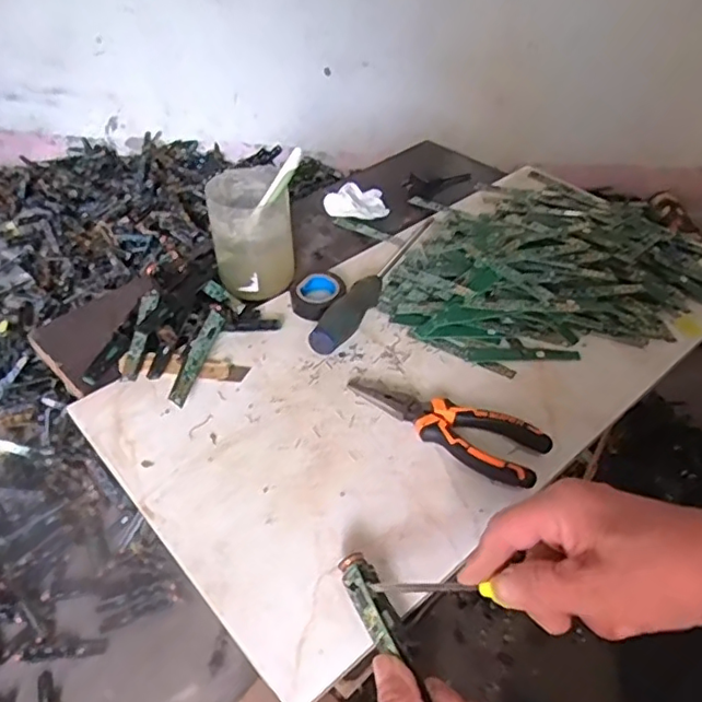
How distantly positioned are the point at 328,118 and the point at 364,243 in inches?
31.60

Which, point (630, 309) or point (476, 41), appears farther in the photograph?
point (476, 41)

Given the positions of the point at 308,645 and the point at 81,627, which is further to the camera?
the point at 81,627

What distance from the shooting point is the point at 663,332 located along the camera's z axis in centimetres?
56.4

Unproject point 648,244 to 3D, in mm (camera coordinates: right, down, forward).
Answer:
(293, -105, 625)

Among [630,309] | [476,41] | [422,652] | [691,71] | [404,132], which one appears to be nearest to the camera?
[630,309]

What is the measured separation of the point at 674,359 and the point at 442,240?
0.24 meters

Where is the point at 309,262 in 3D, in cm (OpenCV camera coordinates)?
(-4.3, -9.1, 65.9)

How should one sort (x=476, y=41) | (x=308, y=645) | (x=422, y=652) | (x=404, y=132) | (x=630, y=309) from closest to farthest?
(x=308, y=645), (x=630, y=309), (x=422, y=652), (x=476, y=41), (x=404, y=132)

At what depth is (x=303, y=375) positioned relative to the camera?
0.53 metres

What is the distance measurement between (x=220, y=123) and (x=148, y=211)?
0.27 meters

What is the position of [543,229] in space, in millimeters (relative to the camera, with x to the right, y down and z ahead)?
(189, -119, 621)

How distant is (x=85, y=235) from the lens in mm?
1309

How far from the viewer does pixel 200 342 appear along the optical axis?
20.65 inches

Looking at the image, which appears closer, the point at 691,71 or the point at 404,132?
the point at 691,71

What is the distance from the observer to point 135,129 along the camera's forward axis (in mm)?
1428

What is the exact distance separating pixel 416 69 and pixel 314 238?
2.500ft

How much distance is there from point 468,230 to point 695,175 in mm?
801

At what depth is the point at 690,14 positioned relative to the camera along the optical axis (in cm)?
98.6

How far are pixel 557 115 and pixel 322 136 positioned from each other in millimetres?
496

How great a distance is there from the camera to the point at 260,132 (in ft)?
4.63

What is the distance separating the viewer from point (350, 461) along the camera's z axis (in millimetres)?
469

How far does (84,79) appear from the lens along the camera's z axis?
1.36m
